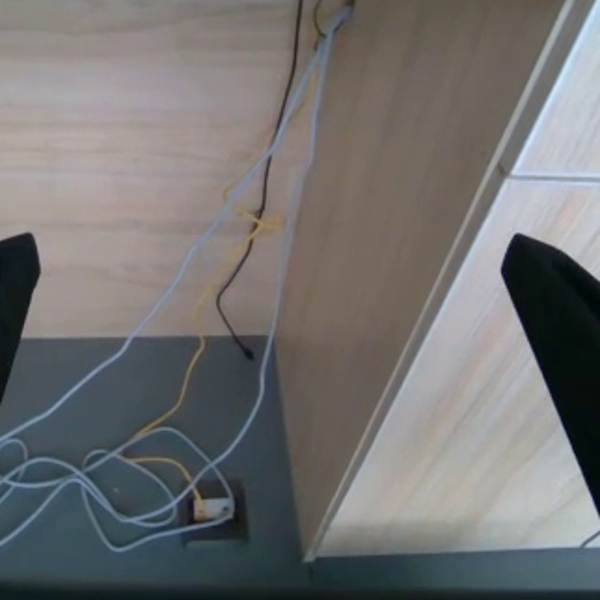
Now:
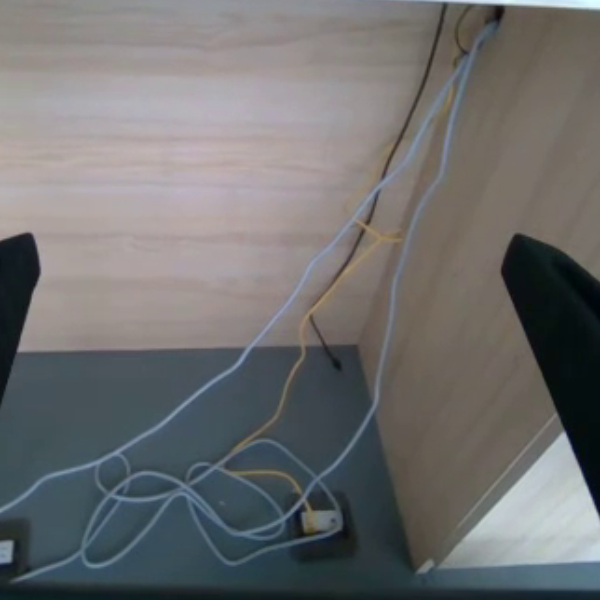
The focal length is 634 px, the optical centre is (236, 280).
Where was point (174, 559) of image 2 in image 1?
[61, 545]
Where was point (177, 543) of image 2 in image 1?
[66, 528]
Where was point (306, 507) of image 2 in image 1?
[195, 495]
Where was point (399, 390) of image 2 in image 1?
[295, 380]
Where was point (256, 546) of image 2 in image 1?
[144, 533]
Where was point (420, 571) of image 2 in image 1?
[306, 559]
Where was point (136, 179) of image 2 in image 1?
[22, 165]
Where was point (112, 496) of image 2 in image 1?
[5, 481]
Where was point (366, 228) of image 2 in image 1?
[253, 215]
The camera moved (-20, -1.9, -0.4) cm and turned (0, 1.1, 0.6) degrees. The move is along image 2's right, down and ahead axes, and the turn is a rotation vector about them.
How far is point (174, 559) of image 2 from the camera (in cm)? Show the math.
Match in image 1: (61, 545)
Lens distortion: small
With the camera's turn undone = (61, 545) rotated by (0, -1.1, -0.6) degrees = (51, 548)
Disparity in x = 51 − 174 = -123 px
Pixels from centre = 51 − 236 = -185 px
Depth = (focal length × move right − pixels from centre × move ahead) ÷ disparity = (634 × (-20) − (-185) × (-0.4)) ÷ (-123) = (-12680 − 74) ÷ (-123) = -12754 ÷ (-123) = 103.7 cm
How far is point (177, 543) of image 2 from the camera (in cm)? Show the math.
Match in image 1: (66, 528)
Lens distortion: small
With the camera's turn undone = (66, 528) rotated by (0, -1.1, -0.6) degrees = (56, 531)
Disparity in x = 56 − 177 = -121 px
Pixels from centre = 56 − 236 = -180 px
Depth = (focal length × move right − pixels from centre × move ahead) ÷ disparity = (634 × (-20) − (-180) × (-0.4)) ÷ (-121) = (-12680 − 72) ÷ (-121) = -12752 ÷ (-121) = 105.4 cm
